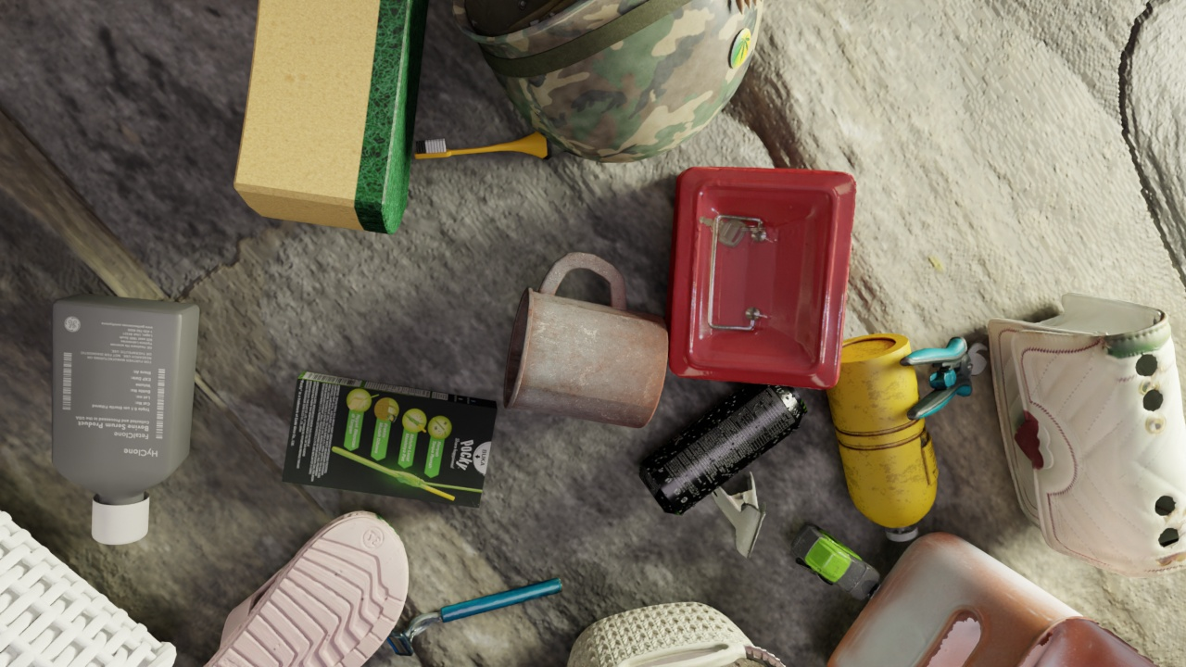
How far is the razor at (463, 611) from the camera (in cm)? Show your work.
Opposite edges: (393, 650), (561, 579)
Physical size across the line of sight ≈ 14.7 cm
Apparent size = sqrt((561 - 393)^2 + (650 - 579)^2) = 182 px
Focal length ≈ 850 px
Depth = focal length * physical size / apparent size = 850 * 14.7 / 182 = 68.7 cm
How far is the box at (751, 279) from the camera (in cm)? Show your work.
Opposite edges: (762, 168), (762, 384)
Physical size across the line of sight ≈ 16.3 cm
Apparent size = 384 - 168 = 216 px
Depth = focal length * physical size / apparent size = 850 * 16.3 / 216 = 64.1 cm
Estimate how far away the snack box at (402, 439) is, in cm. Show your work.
Opposite edges: (290, 425), (489, 456)
Physical size across the line of sight ≈ 15.4 cm
Apparent size = sqrt((489 - 290)^2 + (456 - 425)^2) = 201 px
Depth = focal length * physical size / apparent size = 850 * 15.4 / 201 = 65.1 cm
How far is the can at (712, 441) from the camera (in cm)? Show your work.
Opposite edges: (652, 494), (793, 388)
Physical size across the line of sight ≈ 14.0 cm
Apparent size = sqrt((793 - 652)^2 + (494 - 388)^2) = 176 px
Depth = focal length * physical size / apparent size = 850 * 14.0 / 176 = 67.6 cm
